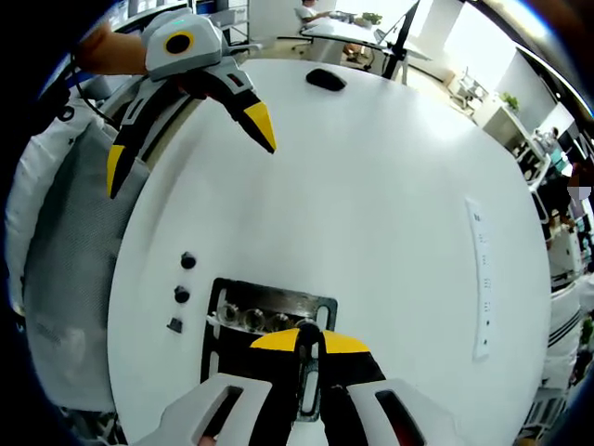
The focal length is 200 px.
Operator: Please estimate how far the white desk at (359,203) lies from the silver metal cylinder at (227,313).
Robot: 203 mm.
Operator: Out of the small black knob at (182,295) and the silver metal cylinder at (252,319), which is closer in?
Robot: The silver metal cylinder.
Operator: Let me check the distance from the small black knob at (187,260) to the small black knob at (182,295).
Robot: 41 mm.
